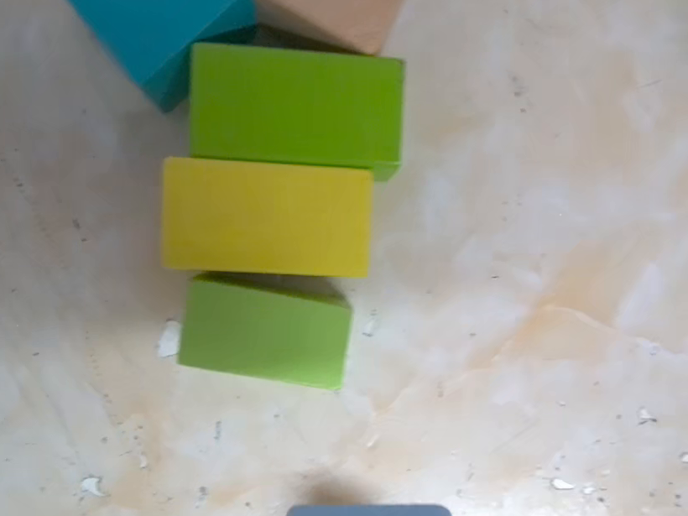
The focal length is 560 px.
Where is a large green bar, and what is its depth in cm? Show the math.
Pixel: (262, 331)
Endpoints: (185, 317), (346, 345)
Size in pixels = sqrt((346 - 185)**2 + (345 - 317)**2) = 163 px
True size ~ 4.8 cm
Distance from the camera = focal length * true size / size in pixels = 560 * 4.8 / 163 = 16.5 cm
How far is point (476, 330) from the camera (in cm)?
19.9
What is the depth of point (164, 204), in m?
0.157
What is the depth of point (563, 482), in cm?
20.7
